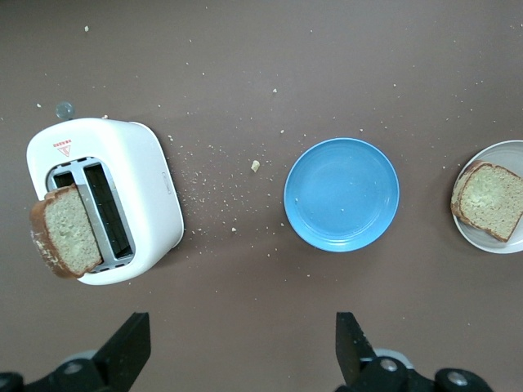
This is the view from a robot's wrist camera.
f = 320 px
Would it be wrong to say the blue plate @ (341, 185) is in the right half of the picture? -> no
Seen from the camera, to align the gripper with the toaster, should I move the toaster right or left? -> right
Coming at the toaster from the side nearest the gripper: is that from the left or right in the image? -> right
